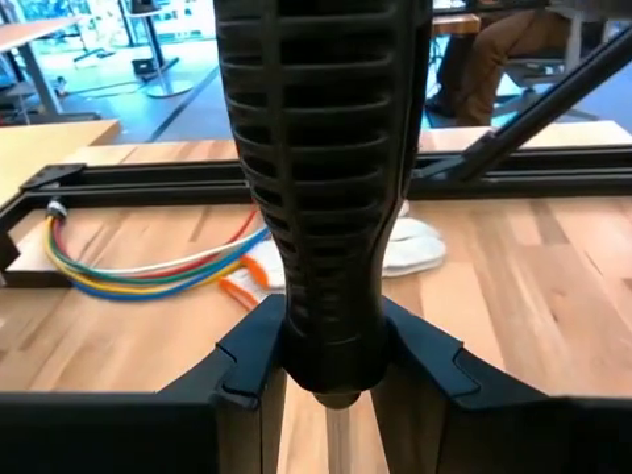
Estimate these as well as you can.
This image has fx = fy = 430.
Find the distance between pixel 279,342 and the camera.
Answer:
~8.0 centimetres
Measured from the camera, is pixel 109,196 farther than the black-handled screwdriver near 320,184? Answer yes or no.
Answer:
yes
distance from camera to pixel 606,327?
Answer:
~30.7 centimetres
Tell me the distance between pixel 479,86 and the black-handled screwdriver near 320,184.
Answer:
~228.2 centimetres
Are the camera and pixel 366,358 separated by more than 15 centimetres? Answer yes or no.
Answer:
no
